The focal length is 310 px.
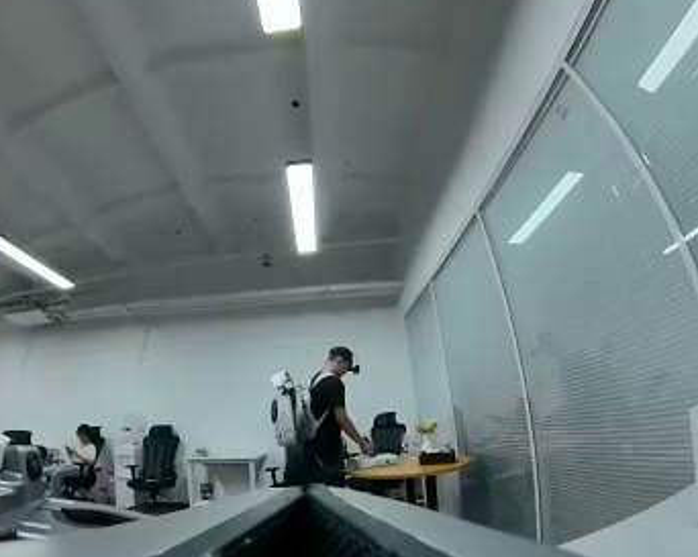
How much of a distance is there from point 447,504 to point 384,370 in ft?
5.59

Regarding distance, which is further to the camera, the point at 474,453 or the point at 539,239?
the point at 474,453

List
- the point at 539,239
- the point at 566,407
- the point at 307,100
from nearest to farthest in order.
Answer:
the point at 566,407 < the point at 539,239 < the point at 307,100

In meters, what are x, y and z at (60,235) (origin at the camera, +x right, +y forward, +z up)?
(-3.860, 3.206, 0.762)

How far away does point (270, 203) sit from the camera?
3.65m

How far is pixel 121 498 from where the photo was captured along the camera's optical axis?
2.50m

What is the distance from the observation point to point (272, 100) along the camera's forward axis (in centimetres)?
253.3

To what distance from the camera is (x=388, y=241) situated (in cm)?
356.8

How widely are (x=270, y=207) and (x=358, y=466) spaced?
3.00 metres

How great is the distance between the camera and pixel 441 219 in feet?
8.76

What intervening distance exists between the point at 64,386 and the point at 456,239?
539.9 cm

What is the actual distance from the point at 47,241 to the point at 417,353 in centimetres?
518.6

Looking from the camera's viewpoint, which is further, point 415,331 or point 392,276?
point 392,276

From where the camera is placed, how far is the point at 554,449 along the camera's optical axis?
1.25 metres

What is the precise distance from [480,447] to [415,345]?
1.65m

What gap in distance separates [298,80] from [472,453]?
3.27m

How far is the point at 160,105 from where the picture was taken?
2.26 metres

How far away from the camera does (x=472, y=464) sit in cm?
204.2

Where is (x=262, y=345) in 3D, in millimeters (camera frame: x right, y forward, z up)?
(-1103, 3760, -847)

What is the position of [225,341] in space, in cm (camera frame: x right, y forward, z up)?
(-160.9, 375.8, -80.1)

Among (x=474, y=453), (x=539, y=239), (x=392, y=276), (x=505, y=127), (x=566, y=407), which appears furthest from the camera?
(x=392, y=276)

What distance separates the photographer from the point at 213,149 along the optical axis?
9.380ft

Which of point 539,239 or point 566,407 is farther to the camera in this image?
point 539,239
